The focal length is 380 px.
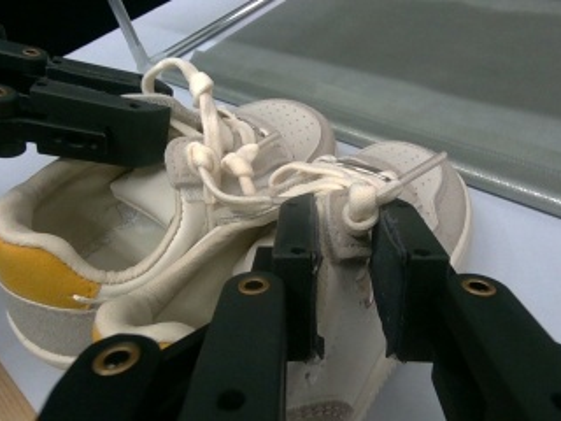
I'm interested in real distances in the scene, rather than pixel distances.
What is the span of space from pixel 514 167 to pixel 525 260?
0.057m

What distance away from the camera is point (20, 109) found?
0.104m

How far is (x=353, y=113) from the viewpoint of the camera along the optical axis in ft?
0.813

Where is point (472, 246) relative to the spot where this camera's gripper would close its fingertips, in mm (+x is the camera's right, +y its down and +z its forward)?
(72, 10, 59)

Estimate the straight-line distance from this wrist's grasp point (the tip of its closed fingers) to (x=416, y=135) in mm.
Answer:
138

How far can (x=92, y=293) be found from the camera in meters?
0.099

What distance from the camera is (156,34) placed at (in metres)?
0.401

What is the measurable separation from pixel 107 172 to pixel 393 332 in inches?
4.42

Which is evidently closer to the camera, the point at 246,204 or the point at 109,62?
the point at 246,204

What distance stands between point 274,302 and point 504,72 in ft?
0.863

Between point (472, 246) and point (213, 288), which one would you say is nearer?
point (213, 288)

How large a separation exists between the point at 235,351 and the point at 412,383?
0.109m

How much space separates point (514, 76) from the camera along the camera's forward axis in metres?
0.243

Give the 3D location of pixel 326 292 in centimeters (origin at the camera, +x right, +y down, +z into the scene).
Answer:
(1.1, 1.9, 9.0)

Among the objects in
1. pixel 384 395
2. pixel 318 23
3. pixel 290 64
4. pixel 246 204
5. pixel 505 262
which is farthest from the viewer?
pixel 318 23

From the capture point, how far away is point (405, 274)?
0.070m

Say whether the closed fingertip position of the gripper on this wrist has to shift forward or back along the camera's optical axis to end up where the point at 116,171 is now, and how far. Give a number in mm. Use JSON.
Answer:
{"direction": "forward", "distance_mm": 29}

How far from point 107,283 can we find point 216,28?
1.137 feet

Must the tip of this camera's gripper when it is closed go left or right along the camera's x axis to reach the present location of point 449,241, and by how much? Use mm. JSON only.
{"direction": "right", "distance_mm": 42}

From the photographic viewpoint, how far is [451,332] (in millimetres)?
64

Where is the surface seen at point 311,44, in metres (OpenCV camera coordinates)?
(0.027, -0.141, 0.323)

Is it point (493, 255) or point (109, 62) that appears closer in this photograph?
point (493, 255)

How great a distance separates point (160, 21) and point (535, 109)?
14.89 inches

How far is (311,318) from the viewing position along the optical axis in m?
0.074

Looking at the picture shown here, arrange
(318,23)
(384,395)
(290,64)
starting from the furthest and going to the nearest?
(318,23)
(290,64)
(384,395)

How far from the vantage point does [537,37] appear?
0.883 feet

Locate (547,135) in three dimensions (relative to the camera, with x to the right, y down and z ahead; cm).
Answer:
(14.9, -4.2, 20.2)
